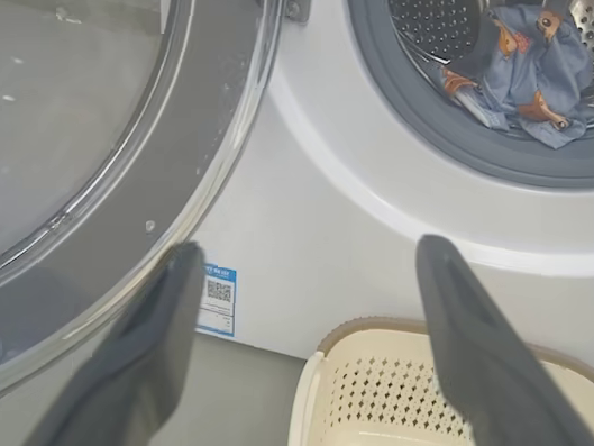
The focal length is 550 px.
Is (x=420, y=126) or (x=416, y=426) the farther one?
(x=416, y=426)

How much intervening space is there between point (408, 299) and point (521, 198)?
0.140 meters

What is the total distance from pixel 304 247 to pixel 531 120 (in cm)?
22.4

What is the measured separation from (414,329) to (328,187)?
6.25 inches

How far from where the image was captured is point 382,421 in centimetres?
57.5

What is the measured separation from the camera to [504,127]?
0.453m

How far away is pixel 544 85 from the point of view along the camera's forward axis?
0.437m

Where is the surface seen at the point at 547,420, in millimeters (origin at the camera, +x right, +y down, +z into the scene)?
(30, 23, 67)

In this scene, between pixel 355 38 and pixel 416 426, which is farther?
pixel 416 426

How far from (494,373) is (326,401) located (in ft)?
1.549

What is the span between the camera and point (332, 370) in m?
0.511

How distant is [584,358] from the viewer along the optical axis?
0.507 metres

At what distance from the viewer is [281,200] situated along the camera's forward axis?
474mm

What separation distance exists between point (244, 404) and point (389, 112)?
34.6cm

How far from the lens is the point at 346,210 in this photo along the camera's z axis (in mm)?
463

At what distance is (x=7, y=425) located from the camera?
53.7cm

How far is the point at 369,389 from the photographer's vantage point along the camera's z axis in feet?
1.819

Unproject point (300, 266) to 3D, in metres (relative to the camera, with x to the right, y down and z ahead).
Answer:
(0.004, 0.040, 0.521)

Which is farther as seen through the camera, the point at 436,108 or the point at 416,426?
the point at 416,426

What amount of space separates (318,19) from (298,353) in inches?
14.16

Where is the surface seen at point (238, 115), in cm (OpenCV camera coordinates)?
(-2.7, -5.1, 25.9)
